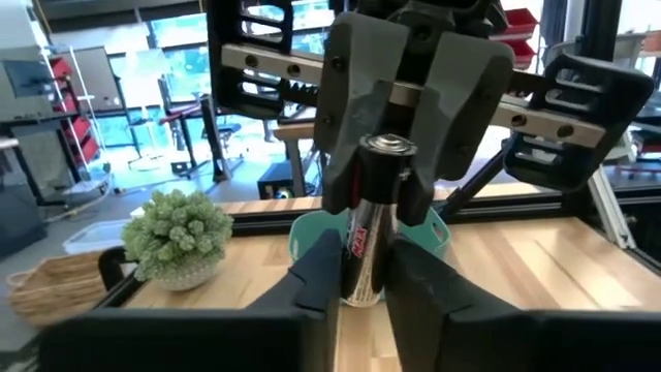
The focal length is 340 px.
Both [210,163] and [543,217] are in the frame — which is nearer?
[543,217]

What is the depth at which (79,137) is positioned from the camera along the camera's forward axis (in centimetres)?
384.9

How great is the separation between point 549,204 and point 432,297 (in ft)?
2.144

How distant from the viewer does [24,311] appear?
1.687 meters

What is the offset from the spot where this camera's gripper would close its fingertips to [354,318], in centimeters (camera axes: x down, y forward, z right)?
(13.8, 29.4, 1.5)

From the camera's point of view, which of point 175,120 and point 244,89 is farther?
point 175,120

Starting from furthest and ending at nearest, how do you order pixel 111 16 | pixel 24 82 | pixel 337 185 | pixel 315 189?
1. pixel 111 16
2. pixel 24 82
3. pixel 315 189
4. pixel 337 185

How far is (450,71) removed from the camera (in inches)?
4.92

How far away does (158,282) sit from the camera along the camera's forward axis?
0.466 m

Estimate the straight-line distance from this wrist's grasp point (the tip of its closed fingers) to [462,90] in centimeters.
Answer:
6.9

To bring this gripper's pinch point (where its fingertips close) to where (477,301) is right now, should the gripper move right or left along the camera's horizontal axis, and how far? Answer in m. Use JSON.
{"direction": "right", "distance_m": 0.017}

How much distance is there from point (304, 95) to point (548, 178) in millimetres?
128

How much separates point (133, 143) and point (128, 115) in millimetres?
356

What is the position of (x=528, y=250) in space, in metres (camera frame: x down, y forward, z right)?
(0.093, 0.501, 0.293)

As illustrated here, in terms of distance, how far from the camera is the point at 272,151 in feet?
15.114

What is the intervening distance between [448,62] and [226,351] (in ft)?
0.404

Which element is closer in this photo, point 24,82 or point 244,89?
point 244,89

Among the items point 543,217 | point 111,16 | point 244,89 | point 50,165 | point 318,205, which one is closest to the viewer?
point 244,89

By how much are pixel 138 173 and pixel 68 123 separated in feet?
2.941

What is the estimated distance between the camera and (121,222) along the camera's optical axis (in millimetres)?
2355

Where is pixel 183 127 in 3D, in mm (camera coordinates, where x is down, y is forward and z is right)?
(-773, 4189, -1894)

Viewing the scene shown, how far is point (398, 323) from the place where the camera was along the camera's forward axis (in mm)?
85

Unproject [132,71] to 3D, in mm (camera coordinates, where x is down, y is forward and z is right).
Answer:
(-1444, 4081, -2479)

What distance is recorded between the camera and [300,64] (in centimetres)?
15.0

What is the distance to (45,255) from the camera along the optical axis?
2513mm

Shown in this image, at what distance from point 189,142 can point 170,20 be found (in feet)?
4.922

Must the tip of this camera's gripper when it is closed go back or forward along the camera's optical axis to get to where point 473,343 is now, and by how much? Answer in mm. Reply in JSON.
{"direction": "back", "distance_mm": 61}
